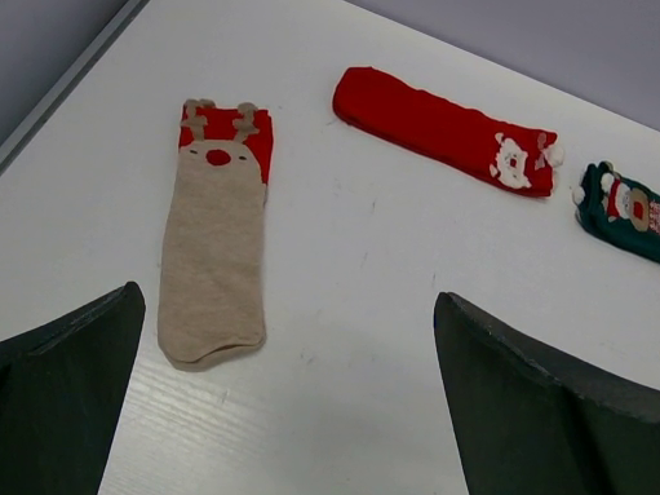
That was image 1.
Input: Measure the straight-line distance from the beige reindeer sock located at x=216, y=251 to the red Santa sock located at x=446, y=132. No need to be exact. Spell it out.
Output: two hundred seventy millimetres
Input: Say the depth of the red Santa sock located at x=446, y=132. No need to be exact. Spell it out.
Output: five hundred twenty-one millimetres
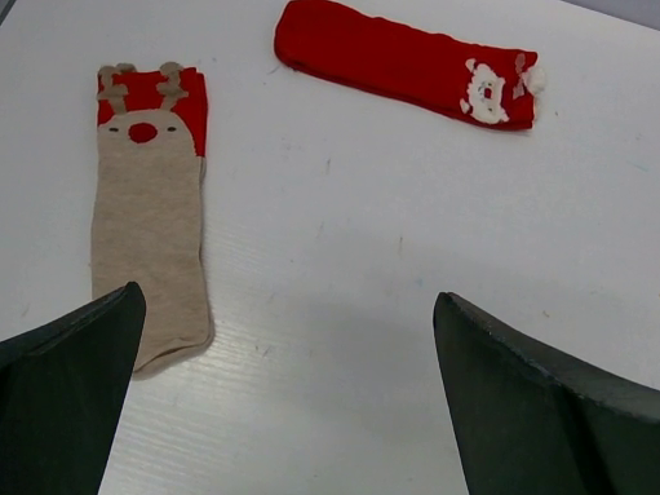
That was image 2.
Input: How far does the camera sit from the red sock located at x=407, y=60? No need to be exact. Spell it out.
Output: four hundred fifty-two millimetres
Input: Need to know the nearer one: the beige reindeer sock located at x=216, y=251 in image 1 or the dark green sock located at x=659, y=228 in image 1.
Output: the beige reindeer sock
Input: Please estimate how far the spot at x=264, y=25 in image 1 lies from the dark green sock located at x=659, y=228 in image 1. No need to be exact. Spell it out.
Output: four hundred seventy millimetres
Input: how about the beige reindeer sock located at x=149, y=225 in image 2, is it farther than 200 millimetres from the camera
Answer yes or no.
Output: yes
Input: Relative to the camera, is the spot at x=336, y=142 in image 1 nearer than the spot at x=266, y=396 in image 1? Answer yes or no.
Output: no
